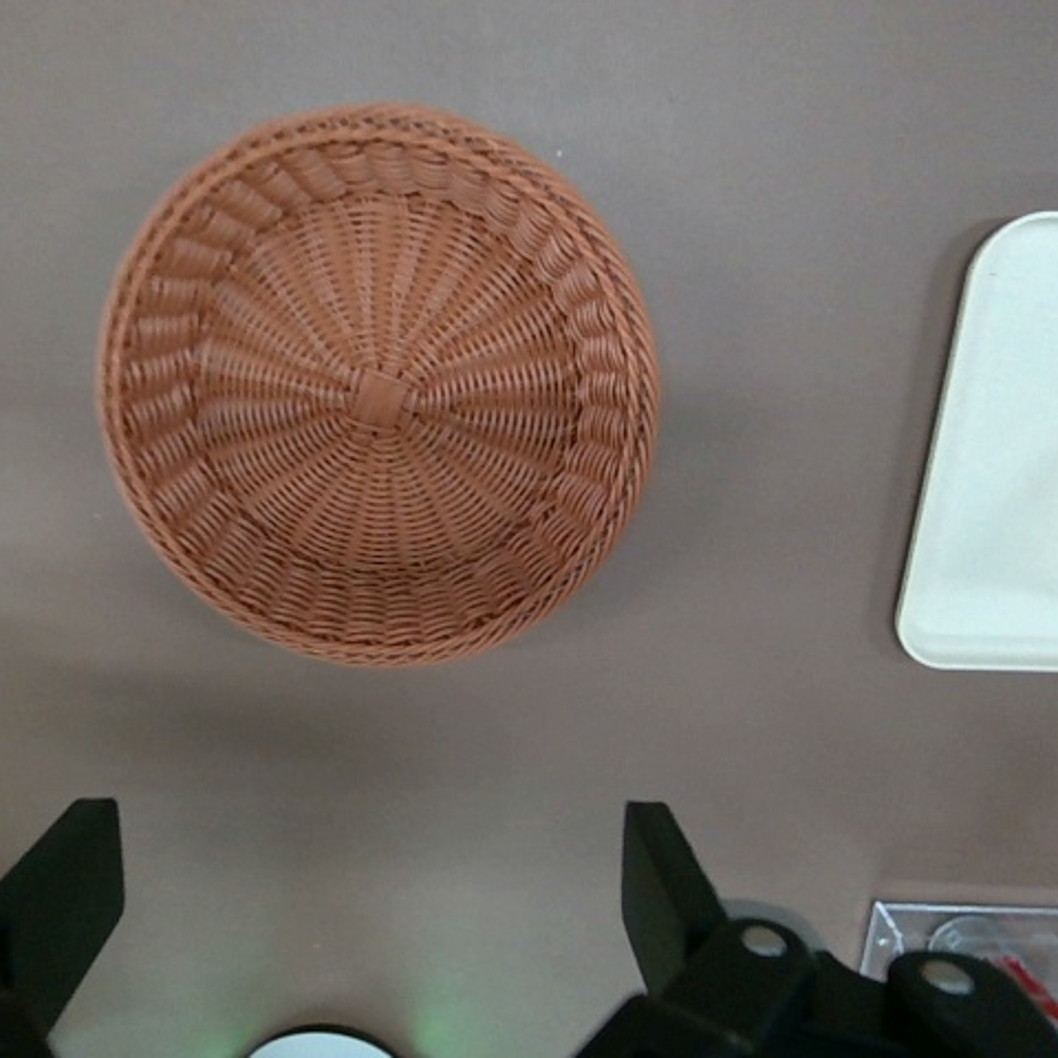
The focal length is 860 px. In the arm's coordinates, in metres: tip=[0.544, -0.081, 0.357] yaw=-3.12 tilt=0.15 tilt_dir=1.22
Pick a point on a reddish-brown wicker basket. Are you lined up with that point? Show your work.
Reddish-brown wicker basket: at (380, 384)
Spot straight below the gripper: (450, 450)
Error right in the image ≈ -0.039 m
Error up in the image ≈ 0.038 m
Image right, in the arm's axes = (cos(yaw), sin(yaw)) = (cos(-3.12), sin(-3.12)) = (-1.000, -0.022)
Image up, in the arm's axes = (-sin(yaw), cos(yaw)) = (0.022, -1.000)
Move = error right × image right + error up × image up = -0.039 × (-1.000, -0.022) + 0.038 × (0.022, -1.000) = (0.040, -0.037) m
Target = tip + move = (0.544, -0.081) + (0.040, -0.037) = (0.584, -0.118) m
Length of the move = √(0.040² + (-0.037)²) = 0.054 m
Lined up (within 0.02 m)? 0.054 ≥ 0.02, so no
